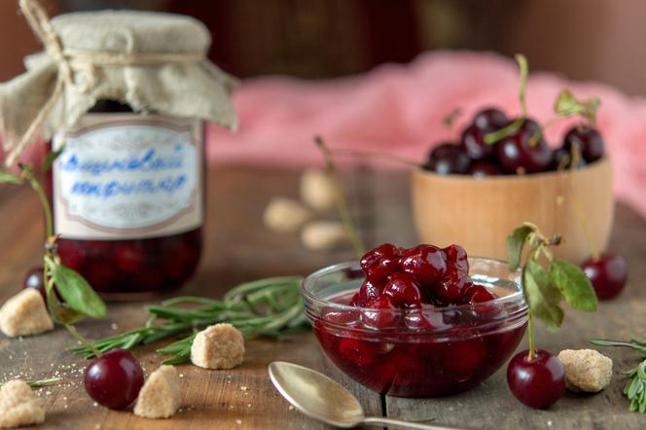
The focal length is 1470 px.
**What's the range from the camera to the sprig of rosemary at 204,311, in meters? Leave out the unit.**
0.71

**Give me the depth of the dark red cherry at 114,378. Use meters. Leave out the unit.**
0.60

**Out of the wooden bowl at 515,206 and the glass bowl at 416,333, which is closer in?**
glass bowl

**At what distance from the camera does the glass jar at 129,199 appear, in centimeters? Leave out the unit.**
73

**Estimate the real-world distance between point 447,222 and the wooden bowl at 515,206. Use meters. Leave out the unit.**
0.04

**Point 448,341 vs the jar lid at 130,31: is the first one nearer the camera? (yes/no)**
Yes.

